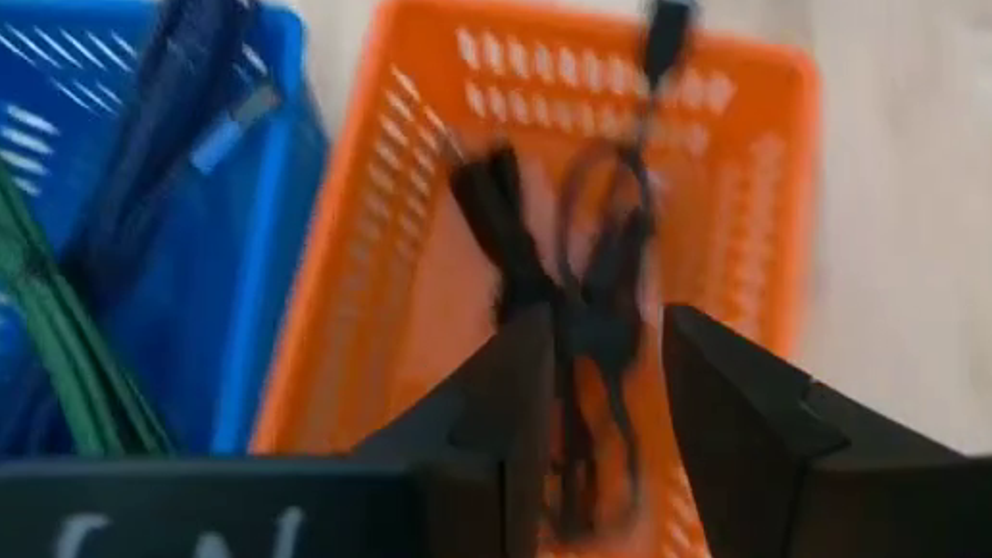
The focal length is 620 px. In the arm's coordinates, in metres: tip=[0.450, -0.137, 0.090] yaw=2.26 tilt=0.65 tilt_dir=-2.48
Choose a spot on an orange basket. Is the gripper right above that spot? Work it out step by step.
Orange basket: at (743, 164)
Where the gripper would land: (587, 368)
Gap right in the picture: about 0.045 m
Gap up in the picture: about 0.056 m
Picture right, in the arm's axes = (cos(yaw), sin(yaw)) = (cos(2.26), sin(2.26)) = (-0.636, 0.772)
Picture up, in the arm's axes = (-sin(yaw), cos(yaw)) = (-0.772, -0.636)
Move = gap right * picture right + gap up * picture up = 0.045 * (-0.636, 0.772) + 0.056 * (-0.772, -0.636) = (-0.072, -0.001) m
New position = tip + move = (0.450, -0.137) + (-0.072, -0.001) = (0.378, -0.138) m
Length of the move = sqrt((-0.072)^2 + (-0.001)^2) = 0.072 m
Lined up (within 0.02 m)? 0.072 >= 0.02, so no
